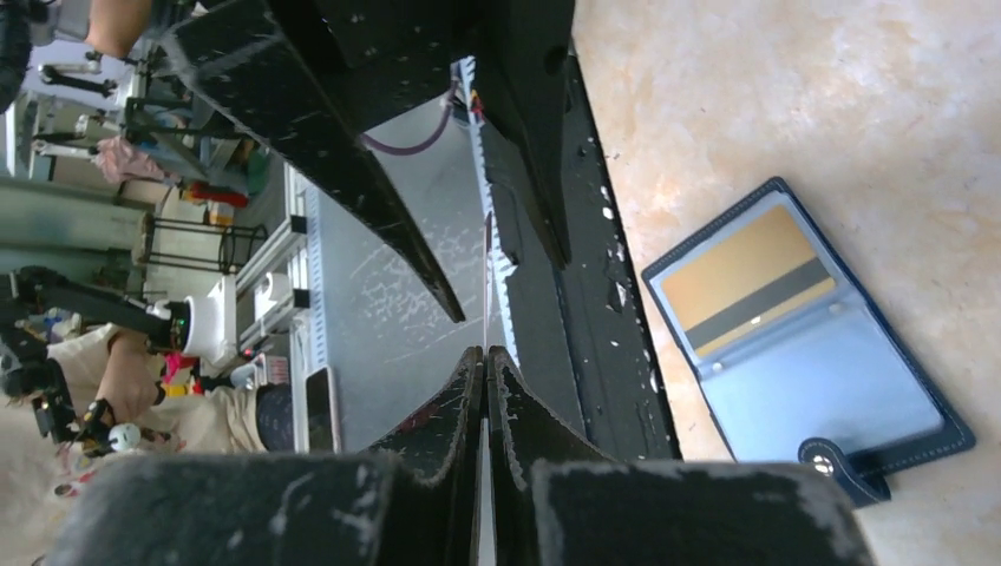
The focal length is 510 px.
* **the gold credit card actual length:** 0.084 metres.
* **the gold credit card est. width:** 0.053 metres.
